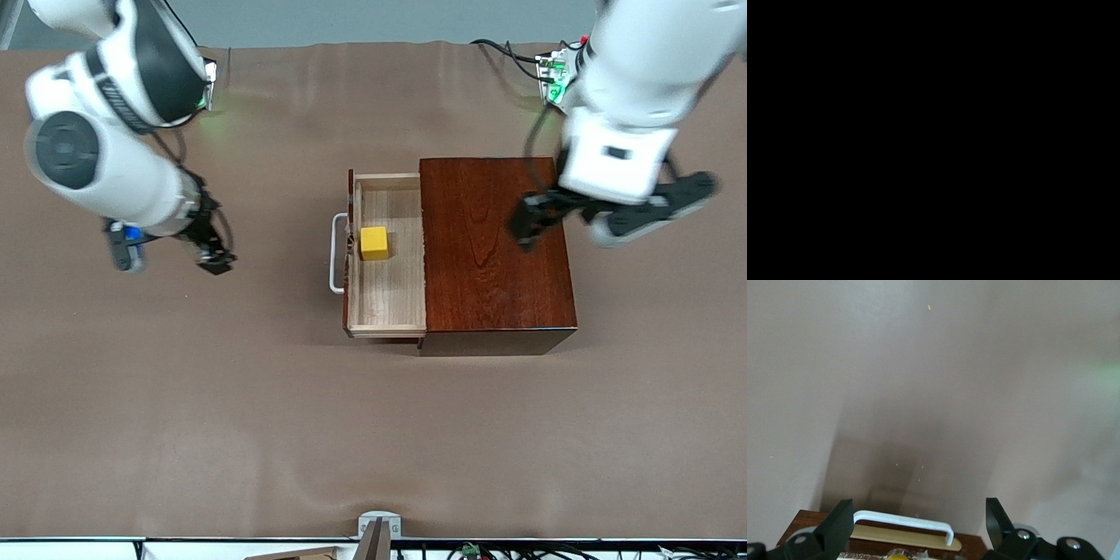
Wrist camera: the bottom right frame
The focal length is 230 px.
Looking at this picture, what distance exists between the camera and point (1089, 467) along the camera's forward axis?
56.7 cm

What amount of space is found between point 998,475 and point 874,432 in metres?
0.298

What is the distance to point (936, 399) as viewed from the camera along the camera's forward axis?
1.484ft

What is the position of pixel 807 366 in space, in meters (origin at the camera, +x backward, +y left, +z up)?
(-0.394, 0.225, 0.097)

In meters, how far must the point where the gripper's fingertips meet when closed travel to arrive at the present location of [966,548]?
0.271

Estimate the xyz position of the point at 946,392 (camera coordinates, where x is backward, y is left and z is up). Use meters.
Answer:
(-0.452, -0.023, 0.056)

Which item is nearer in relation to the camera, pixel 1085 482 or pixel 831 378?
pixel 831 378

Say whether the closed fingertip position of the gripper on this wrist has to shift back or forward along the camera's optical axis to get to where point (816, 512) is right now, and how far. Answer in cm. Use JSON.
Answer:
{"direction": "forward", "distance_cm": 19.1}

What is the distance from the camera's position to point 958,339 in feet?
1.408

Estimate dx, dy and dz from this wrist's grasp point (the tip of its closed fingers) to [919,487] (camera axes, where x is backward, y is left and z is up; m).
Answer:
(-0.332, 0.023, -0.086)

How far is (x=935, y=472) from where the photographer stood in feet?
1.619

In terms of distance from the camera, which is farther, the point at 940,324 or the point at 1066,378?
the point at 1066,378

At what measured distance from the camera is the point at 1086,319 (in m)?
0.465

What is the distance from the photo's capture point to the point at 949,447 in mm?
484

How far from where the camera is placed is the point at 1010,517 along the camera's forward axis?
562 mm

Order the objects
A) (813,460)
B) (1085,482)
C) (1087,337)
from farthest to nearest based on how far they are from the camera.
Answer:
(1085,482)
(1087,337)
(813,460)

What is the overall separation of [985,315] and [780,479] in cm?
50.5

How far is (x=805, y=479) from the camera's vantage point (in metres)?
0.443

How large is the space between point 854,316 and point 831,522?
1.206 ft

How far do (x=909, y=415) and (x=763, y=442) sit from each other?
0.901 feet

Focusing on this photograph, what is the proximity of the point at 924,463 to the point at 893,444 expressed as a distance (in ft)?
0.260

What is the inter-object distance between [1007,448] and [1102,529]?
41.1cm

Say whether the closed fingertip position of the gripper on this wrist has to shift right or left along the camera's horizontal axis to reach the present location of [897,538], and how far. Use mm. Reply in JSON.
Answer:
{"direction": "left", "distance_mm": 47}

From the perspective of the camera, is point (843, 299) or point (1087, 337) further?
point (1087, 337)

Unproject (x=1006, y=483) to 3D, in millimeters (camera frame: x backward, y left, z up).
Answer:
(-536, -171, -150)

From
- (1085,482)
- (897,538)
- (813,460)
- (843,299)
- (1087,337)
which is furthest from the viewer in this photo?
(1085,482)

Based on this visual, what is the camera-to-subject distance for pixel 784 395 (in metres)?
0.399
